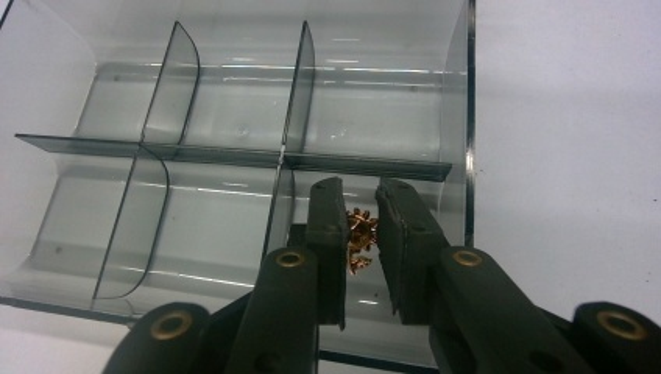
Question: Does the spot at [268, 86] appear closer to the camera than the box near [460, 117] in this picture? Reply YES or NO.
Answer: NO

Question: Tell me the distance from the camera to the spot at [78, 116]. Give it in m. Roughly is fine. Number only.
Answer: 0.17

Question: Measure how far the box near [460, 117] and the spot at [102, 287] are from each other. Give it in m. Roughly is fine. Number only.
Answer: 0.14

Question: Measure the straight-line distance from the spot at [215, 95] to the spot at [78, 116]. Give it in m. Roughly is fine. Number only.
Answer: 0.07

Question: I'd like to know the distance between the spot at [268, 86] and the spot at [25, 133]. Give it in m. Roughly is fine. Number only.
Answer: 0.11

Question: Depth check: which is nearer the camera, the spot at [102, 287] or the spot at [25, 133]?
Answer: spot at [102, 287]

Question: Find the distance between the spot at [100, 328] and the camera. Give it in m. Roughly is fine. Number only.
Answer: 0.14

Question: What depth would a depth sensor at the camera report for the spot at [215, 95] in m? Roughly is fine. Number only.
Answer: 0.16

